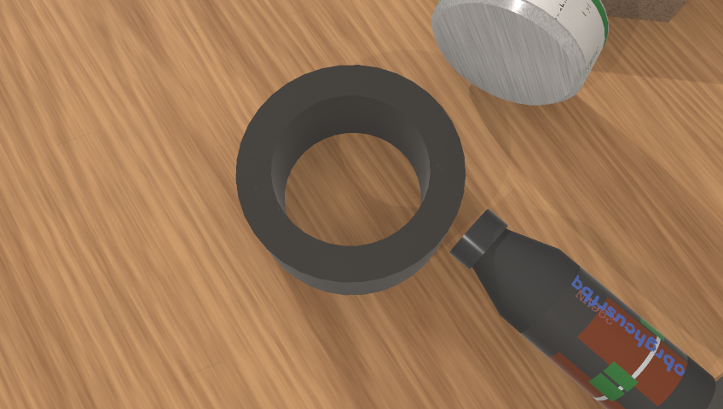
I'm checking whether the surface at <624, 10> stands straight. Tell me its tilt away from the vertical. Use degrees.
Approximately 0°.

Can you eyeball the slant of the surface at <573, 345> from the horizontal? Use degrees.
Approximately 40°.

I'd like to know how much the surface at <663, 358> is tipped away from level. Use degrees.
Approximately 21°.

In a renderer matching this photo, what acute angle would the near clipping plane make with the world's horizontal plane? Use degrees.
Approximately 16°.

